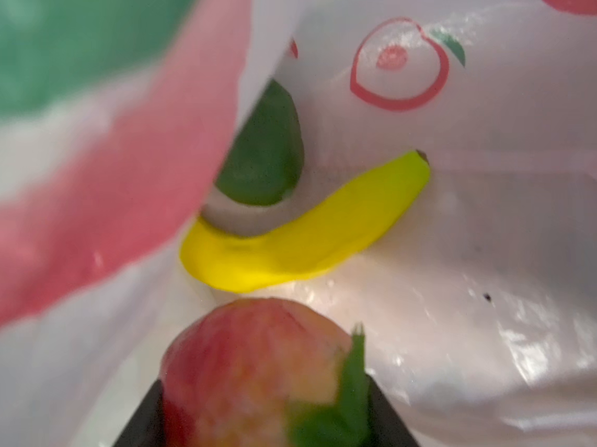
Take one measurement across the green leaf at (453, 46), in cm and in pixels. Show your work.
Actual span ≈ 2.3 cm
Edges: (433, 28), (465, 57)
Span in pixels = sqrt((465 - 433)^2 + (57 - 28)^2) = 43 px
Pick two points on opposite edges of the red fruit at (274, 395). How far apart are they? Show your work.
Actual span ≈ 3.6 cm
Edges: (163, 395), (336, 395)
Span in pixels = 336 - 163 = 173 px
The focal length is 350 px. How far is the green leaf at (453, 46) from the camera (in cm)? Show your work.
Distance = focal length * actual span / span in pixels = 350 * 2.3 / 43 = 18.7 cm
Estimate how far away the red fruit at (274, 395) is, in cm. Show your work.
Distance = focal length * actual span / span in pixels = 350 * 3.6 / 173 = 7.3 cm
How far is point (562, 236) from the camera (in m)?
0.161
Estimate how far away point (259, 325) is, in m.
0.080
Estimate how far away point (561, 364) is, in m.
0.156
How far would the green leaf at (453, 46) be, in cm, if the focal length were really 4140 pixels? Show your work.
Distance = focal length * actual span / span in pixels = 4140 * 2.3 / 43 = 221.4 cm
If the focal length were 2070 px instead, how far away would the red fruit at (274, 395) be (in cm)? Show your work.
Distance = focal length * actual span / span in pixels = 2070 * 3.6 / 173 = 43.1 cm
